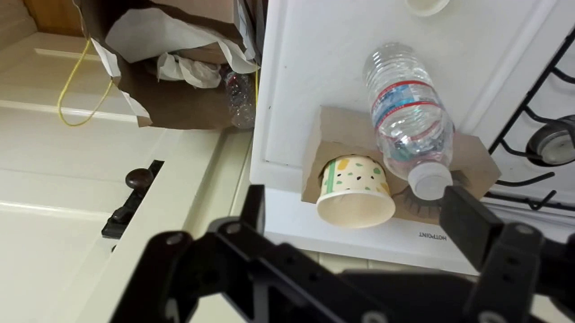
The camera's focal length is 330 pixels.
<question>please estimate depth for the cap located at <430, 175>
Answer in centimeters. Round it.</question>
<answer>23 centimeters</answer>
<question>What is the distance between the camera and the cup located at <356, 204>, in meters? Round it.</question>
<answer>0.41 meters</answer>
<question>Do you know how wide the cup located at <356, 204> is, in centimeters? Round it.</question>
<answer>7 centimeters</answer>
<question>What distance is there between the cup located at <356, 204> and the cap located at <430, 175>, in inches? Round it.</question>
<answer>7 inches</answer>
